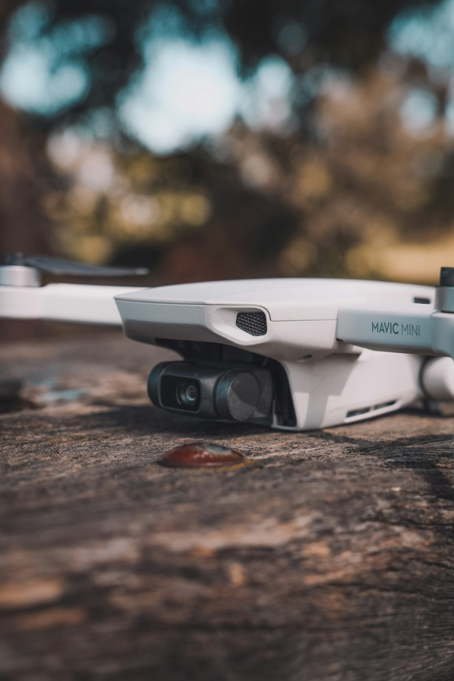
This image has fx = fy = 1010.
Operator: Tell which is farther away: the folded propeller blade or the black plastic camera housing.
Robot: I'd go with the folded propeller blade.
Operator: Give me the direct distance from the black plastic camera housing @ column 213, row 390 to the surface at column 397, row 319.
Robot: Looks like 5.8 cm.
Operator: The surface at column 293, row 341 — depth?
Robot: Approximately 30.4 cm.
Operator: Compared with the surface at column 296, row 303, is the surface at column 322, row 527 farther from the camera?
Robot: No
